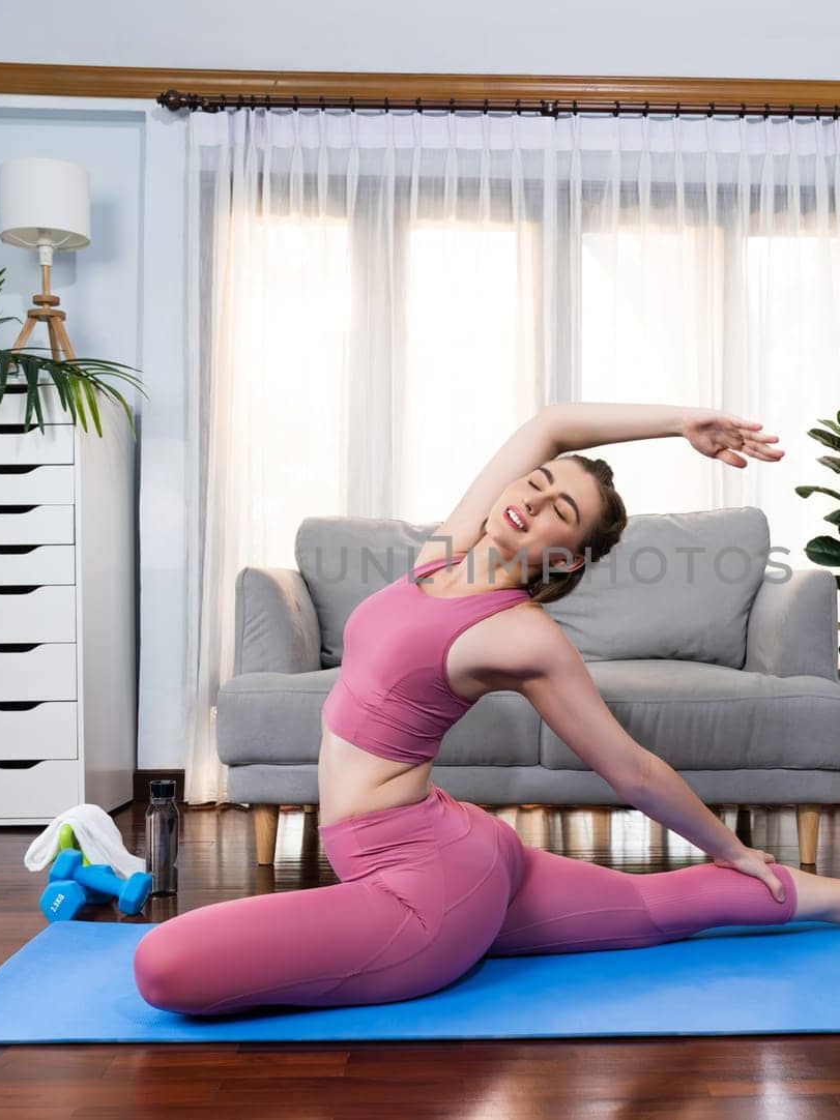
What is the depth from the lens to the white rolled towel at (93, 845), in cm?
260.7
